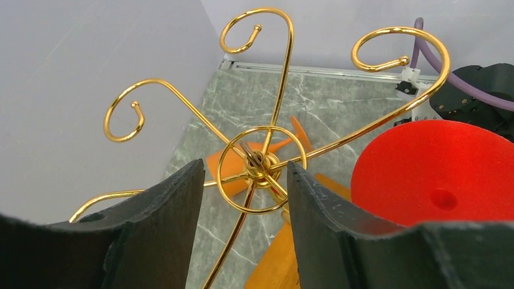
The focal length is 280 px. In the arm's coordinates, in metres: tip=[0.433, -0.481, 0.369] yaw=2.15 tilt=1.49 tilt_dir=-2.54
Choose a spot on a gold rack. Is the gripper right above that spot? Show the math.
Gold rack: pixel (263, 169)
Spot straight below the gripper: (260, 190)
Offset right in the image ~ 0.004 m
Offset up in the image ~ 0.011 m
Image right, in the arm's axes = (cos(yaw), sin(yaw)) = (cos(2.15), sin(2.15)) = (-0.547, 0.837)
Image up, in the arm's axes = (-sin(yaw), cos(yaw)) = (-0.837, -0.547)
Move = offset right * image right + offset up * image up = 0.004 * (-0.547, 0.837) + 0.011 * (-0.837, -0.547) = (-0.011, -0.003) m
Target = tip + move = (0.433, -0.481) + (-0.011, -0.003) = (0.422, -0.484) m
Distance to move = sqrt((-0.011)**2 + (-0.003)**2) = 0.011 m
Lined up (within 0.02 m)? 0.011 < 0.02, so yes
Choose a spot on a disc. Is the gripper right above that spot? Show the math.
Disc: pixel (441, 171)
Spot straight below the gripper: (260, 190)
Offset right in the image ~ 0.091 m
Offset up in the image ~ -0.013 m, ignoring height (the point only appears above the landing spot because of the viewpoint)
Image right, in the arm's axes = (cos(yaw), sin(yaw)) = (cos(2.15), sin(2.15)) = (-0.547, 0.837)
Image up, in the arm's axes = (-sin(yaw), cos(yaw)) = (-0.837, -0.547)
Move = offset right * image right + offset up * image up = 0.091 * (-0.547, 0.837) + (-0.013) * (-0.837, -0.547) = (-0.039, 0.083) m
Target = tip + move = (0.433, -0.481) + (-0.039, 0.083) = (0.394, -0.398) m
Distance to move = sqrt((-0.039)**2 + 0.083**2) = 0.092 m
Lined up (within 0.02 m)? 0.092 >= 0.02, so no
